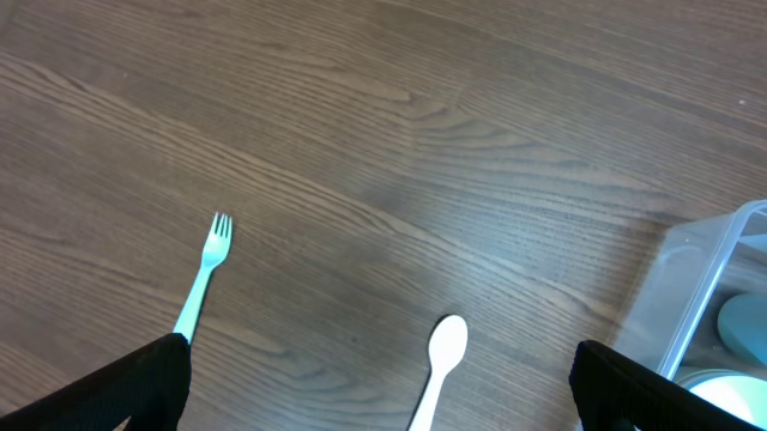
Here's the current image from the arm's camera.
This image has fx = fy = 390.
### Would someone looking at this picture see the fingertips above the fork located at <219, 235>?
no

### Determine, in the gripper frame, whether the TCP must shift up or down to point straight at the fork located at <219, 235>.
down

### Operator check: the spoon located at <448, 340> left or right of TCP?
right

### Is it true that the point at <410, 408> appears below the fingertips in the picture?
yes

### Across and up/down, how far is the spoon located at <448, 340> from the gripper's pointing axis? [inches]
right by 2 in / down by 8 in

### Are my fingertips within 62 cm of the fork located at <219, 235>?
yes

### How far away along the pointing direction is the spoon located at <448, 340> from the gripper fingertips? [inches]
around 8 in

